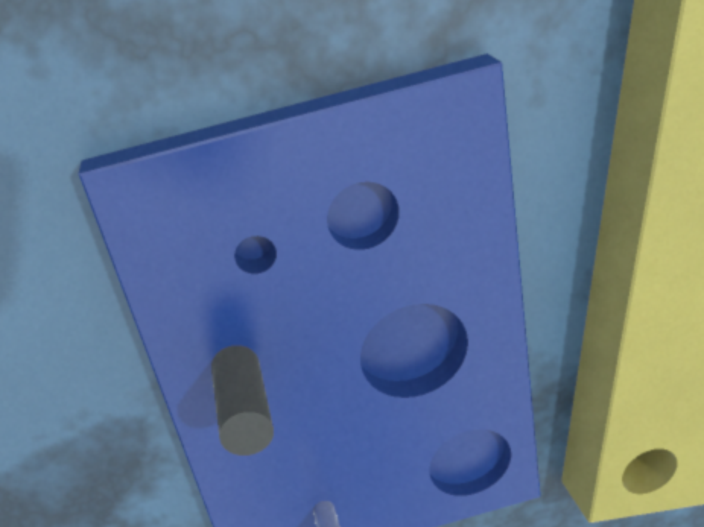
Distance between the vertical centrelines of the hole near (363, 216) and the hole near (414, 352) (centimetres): 3.8
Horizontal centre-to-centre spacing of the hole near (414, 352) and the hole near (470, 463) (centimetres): 4.0
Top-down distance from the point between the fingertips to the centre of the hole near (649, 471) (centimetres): 11.5
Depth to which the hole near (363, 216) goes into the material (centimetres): 0.6
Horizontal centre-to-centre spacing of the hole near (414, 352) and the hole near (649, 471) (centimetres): 7.4
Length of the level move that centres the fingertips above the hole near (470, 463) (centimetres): 7.7
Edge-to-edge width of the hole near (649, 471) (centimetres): 1.5
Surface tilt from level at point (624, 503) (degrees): 0
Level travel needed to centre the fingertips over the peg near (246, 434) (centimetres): 1.9
